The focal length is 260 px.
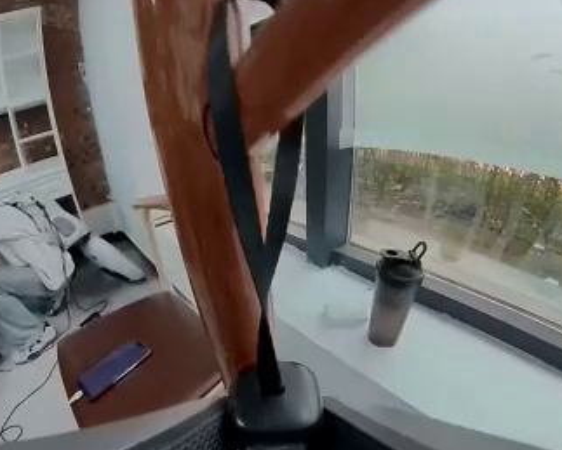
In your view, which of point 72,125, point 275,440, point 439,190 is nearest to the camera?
point 275,440

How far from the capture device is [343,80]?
645mm

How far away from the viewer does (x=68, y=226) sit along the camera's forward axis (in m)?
1.078

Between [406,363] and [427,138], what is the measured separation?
20.20 inches

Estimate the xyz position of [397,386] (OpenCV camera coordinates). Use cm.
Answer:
(22.6, 30.3, 42.0)

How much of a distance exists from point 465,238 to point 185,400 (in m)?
0.724

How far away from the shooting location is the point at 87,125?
1.833 metres

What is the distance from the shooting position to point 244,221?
8.1cm

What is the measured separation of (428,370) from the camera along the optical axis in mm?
438

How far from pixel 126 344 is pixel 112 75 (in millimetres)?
1236

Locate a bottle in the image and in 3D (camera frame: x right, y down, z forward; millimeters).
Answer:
[394,296], at (212, 129, 456)

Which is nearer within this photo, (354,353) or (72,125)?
(354,353)

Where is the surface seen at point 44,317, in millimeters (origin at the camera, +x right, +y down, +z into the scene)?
(-1307, 457, 1096)

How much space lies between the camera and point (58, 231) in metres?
1.038

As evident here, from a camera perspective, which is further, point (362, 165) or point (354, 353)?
point (362, 165)

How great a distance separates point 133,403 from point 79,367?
179 millimetres

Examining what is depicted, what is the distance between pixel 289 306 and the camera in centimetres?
65.8

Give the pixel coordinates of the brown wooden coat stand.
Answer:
[181,75]

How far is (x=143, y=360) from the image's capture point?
0.450m
